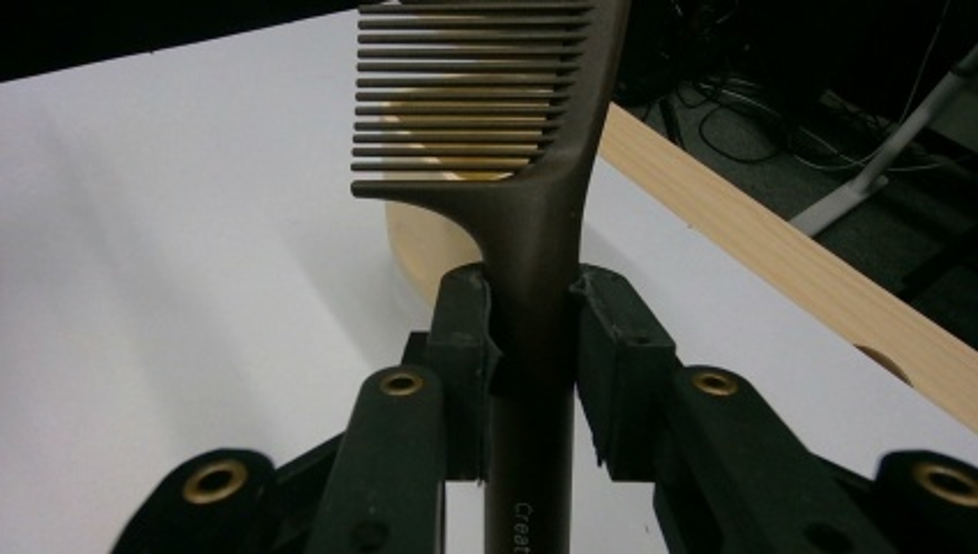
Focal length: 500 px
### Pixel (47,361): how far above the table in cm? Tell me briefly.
It's 0.0 centimetres up.

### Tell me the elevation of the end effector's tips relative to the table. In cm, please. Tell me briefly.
I'd estimate 15.3 centimetres.

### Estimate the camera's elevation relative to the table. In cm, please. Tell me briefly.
The camera is at 24.4 centimetres.

